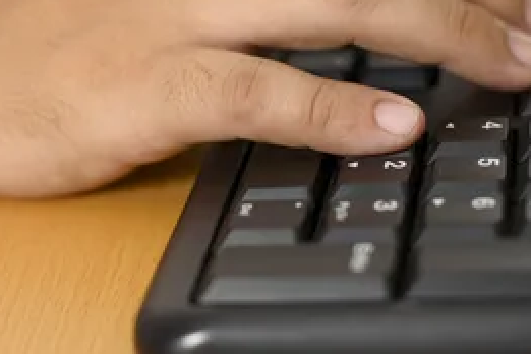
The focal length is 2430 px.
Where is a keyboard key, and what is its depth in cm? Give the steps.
Location: (304, 273)
Opposite edges: (206, 281), (395, 265)
Size in the image = √((395 − 206)² + (281 − 265)²) = 190 px
True size ≈ 3.6 cm
Depth = focal length × true size ÷ size in the image = 2430 × 3.6 ÷ 190 = 46.0 cm
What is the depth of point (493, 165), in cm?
48.1
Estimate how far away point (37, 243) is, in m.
0.51
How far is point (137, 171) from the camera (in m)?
0.54
